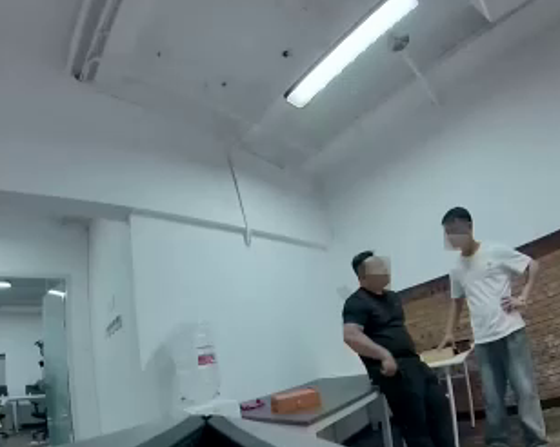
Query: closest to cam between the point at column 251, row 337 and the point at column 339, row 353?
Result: The point at column 251, row 337
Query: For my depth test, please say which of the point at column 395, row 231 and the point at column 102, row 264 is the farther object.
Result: The point at column 395, row 231
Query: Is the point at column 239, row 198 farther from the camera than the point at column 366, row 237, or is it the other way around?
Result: The point at column 366, row 237
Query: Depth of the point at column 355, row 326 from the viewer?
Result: 1.52 meters
